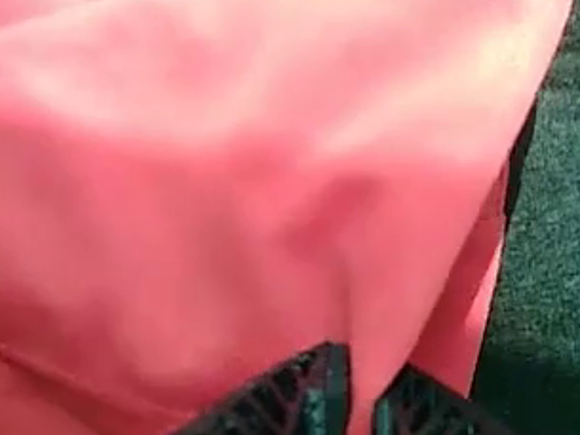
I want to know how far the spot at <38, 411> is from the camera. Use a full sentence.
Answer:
The distance between the camera and the spot at <38, 411> comes out to 7.5 inches.
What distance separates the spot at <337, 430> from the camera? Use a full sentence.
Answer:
The depth of the spot at <337, 430> is 4.9 inches.
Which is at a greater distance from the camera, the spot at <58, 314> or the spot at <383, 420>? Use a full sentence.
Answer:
Of the spot at <58, 314> and the spot at <383, 420>, the one with the larger depth is the spot at <58, 314>.
